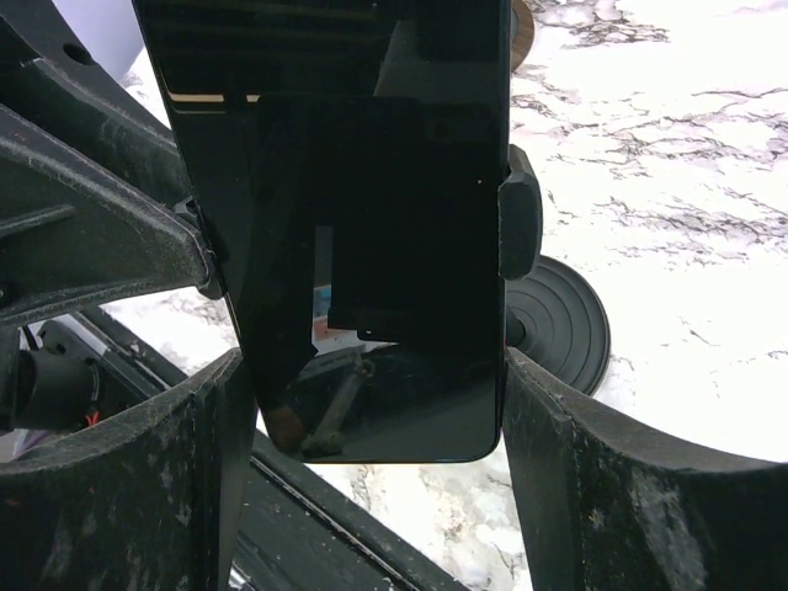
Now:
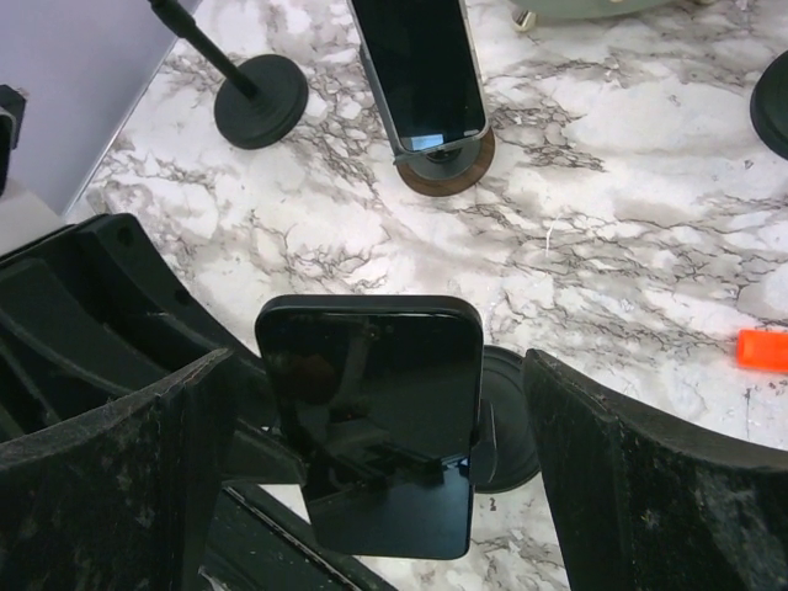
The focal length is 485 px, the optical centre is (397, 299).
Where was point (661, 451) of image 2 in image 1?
on the gripper
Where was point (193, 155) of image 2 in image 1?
hidden
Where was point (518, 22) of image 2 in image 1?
out of view
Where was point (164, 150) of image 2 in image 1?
hidden
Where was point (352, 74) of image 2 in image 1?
out of view
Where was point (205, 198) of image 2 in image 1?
hidden
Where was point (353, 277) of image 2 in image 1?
hidden
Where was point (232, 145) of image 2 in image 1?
hidden
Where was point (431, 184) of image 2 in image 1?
hidden
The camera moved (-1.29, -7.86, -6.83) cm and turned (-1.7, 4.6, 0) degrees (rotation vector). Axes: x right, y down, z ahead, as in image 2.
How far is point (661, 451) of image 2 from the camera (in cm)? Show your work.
Match in image 1: it moves with the camera, so can't triangulate
Estimated depth ≈ 7.2 cm
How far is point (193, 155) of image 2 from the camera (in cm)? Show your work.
Match in image 1: hidden, so can't triangulate
Estimated depth ≈ 54.9 cm
